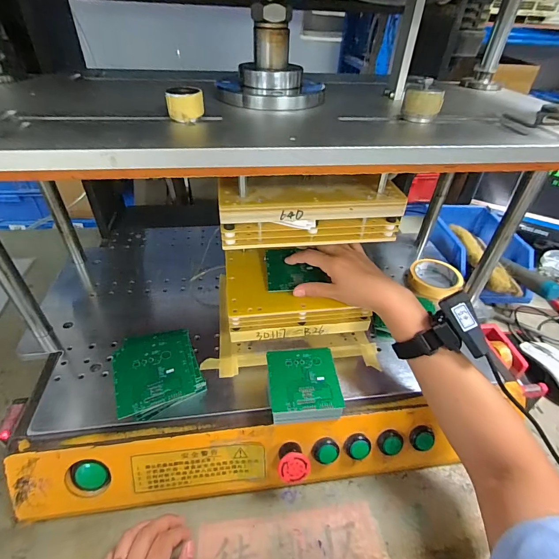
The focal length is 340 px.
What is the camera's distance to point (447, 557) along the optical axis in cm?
37.6

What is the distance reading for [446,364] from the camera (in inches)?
14.35

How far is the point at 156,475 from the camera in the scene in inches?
15.47

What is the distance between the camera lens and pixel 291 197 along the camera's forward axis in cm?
34.6

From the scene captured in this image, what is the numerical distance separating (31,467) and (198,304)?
0.29 m

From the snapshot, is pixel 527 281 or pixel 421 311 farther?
pixel 527 281

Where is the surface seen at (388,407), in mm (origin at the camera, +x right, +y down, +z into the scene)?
(138, 162, 425)

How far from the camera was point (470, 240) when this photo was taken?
68.9cm

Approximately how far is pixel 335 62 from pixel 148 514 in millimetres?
1938

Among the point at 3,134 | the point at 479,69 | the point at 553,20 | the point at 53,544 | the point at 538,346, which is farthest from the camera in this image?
the point at 553,20

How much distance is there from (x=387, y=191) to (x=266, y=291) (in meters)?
0.20

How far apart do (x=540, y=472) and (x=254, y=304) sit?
0.34m

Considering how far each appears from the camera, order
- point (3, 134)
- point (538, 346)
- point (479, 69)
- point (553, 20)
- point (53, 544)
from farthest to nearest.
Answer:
point (553, 20), point (538, 346), point (479, 69), point (53, 544), point (3, 134)

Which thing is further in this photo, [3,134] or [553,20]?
[553,20]

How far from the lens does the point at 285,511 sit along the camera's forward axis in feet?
1.33

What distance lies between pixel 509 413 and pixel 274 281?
11.77 inches

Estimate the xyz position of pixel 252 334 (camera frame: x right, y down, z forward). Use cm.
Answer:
(-3.6, 7.3, 45.0)

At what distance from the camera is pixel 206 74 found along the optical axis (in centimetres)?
51.2

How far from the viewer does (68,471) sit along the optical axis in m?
0.38

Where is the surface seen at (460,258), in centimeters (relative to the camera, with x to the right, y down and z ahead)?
(35.5, -4.0, 65.9)

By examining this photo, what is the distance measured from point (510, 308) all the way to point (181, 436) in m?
0.66

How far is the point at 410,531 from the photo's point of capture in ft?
1.30
